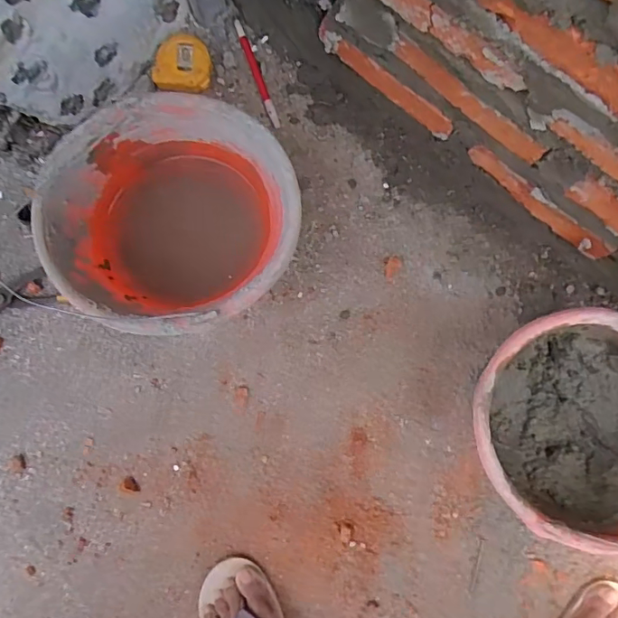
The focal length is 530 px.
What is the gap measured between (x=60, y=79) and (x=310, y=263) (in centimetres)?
34.3

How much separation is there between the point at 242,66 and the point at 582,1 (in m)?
0.437

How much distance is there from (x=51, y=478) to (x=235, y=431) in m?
0.242

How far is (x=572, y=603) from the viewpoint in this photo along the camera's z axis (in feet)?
2.198

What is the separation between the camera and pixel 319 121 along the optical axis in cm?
67.9

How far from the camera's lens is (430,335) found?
67.9 cm

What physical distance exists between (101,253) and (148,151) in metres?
0.125

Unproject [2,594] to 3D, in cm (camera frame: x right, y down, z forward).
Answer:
(-38.4, 35.8, 66.1)

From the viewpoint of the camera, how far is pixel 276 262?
0.522m

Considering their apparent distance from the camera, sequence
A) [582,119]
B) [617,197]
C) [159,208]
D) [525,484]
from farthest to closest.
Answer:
[159,208] > [525,484] > [617,197] > [582,119]

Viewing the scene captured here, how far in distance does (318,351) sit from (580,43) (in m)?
0.433

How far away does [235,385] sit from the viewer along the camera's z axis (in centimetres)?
67.5

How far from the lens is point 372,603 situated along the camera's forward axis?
2.209 ft

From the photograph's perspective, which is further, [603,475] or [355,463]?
[355,463]

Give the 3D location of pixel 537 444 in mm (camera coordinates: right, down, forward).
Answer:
(250, 148, 579)

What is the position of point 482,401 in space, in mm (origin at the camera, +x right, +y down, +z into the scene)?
(172, 91, 520)

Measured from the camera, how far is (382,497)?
67.4 centimetres

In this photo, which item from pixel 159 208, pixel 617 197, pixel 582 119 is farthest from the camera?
pixel 159 208

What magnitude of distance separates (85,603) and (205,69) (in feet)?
2.274

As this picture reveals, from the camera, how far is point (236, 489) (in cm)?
67.2

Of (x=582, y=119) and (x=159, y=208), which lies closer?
(x=582, y=119)

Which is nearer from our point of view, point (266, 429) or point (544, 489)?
point (544, 489)

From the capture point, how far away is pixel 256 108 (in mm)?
674
